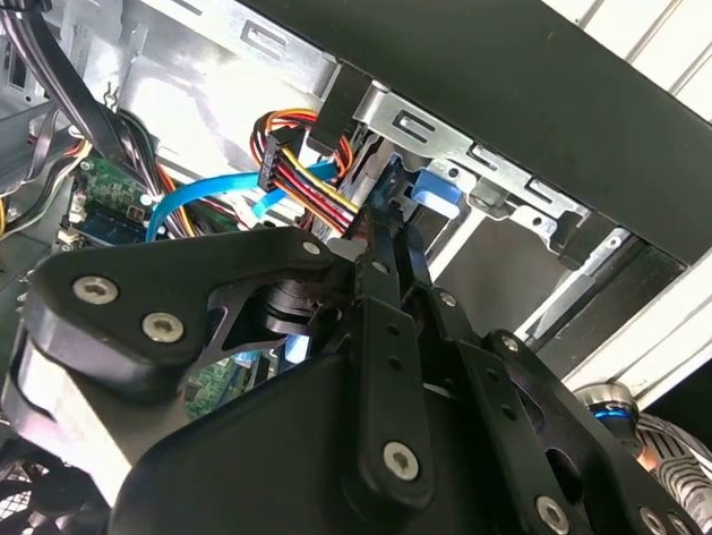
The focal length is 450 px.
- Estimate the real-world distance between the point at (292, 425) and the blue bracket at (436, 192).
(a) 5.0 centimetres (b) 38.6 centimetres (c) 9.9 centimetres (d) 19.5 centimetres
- (c) 9.9 centimetres
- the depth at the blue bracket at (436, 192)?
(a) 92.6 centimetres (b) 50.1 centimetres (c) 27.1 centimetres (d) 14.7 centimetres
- (d) 14.7 centimetres
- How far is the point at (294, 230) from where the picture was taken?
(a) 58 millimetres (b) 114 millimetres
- (b) 114 millimetres
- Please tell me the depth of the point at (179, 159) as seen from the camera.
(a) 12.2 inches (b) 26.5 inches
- (a) 12.2 inches
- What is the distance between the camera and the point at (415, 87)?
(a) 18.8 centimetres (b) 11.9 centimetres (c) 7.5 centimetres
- (b) 11.9 centimetres
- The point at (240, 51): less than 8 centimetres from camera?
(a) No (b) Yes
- (a) No
